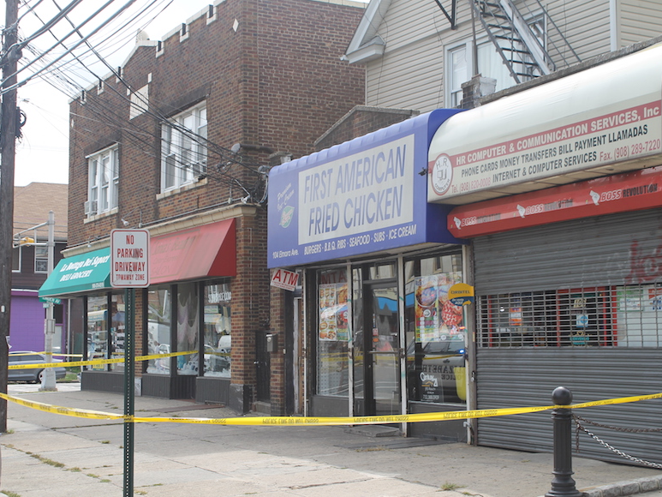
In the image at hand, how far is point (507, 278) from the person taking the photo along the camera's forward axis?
10223mm

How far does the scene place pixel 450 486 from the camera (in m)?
7.99

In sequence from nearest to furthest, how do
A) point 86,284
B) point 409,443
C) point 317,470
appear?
point 317,470, point 409,443, point 86,284

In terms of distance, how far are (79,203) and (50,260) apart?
6655 millimetres

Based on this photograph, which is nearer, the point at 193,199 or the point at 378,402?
the point at 378,402

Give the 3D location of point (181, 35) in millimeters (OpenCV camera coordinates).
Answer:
(-3566, -5064, 19443)

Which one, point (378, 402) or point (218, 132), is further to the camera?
point (218, 132)

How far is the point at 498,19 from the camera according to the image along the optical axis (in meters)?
13.8

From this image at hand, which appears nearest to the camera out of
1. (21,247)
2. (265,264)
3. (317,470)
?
(317,470)

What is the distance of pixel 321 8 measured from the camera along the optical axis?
1806cm

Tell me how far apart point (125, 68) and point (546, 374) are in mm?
16309

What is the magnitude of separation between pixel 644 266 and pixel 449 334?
3.54 m

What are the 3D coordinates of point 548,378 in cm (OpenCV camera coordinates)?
(256, 153, 961)

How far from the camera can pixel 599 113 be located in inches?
324

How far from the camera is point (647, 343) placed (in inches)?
335

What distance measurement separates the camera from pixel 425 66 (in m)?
15.5

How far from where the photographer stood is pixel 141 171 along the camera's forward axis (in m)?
20.9

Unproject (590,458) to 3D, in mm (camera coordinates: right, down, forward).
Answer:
(2894, 2345, 9105)

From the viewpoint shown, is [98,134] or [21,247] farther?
[21,247]

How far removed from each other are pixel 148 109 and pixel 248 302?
662cm

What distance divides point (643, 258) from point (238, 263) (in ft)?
31.5

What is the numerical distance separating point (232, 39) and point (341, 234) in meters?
6.69

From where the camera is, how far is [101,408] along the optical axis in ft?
59.1
